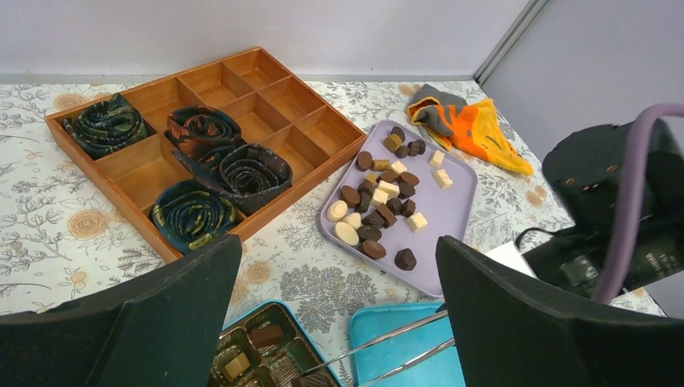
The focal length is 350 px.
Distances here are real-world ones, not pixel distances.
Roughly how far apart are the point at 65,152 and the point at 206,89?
0.730 ft

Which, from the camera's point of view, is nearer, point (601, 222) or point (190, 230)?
point (601, 222)

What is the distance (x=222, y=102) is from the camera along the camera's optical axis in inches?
22.28

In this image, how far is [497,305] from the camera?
0.09m

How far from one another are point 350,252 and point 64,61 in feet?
1.65

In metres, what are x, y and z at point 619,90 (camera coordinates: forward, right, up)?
(0.701, 0.563, 0.218)

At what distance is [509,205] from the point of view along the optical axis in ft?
2.19

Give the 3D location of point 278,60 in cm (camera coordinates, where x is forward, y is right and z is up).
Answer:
(65.4, -12.3, 26.0)

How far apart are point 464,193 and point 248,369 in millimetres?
468

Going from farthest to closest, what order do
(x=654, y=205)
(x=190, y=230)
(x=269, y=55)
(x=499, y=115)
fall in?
(x=499, y=115) → (x=269, y=55) → (x=190, y=230) → (x=654, y=205)

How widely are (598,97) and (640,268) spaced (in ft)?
2.16

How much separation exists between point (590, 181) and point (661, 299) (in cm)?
72.7

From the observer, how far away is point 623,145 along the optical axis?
8.01 inches

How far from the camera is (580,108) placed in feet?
2.52

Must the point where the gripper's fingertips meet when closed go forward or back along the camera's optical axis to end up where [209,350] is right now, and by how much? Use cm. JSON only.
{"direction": "back", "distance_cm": 3.5}

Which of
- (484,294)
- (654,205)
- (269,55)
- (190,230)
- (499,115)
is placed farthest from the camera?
(499,115)

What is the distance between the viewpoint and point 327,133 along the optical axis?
60.7 cm

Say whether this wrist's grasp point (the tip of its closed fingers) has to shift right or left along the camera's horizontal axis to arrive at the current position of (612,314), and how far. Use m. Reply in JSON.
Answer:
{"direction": "right", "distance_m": 0.055}

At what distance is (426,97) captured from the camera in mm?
709

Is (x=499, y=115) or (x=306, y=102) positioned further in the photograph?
(x=499, y=115)

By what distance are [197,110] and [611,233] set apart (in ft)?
1.52

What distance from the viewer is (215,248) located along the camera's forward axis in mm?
121

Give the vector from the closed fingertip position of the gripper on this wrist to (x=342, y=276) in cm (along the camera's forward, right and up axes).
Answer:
(31.9, 0.0, -8.8)

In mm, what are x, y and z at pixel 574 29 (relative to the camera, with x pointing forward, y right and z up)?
(748, 504, 366)

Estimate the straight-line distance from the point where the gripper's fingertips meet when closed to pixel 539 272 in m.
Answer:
0.19

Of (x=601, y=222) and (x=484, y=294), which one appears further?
(x=601, y=222)

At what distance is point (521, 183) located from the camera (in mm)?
722
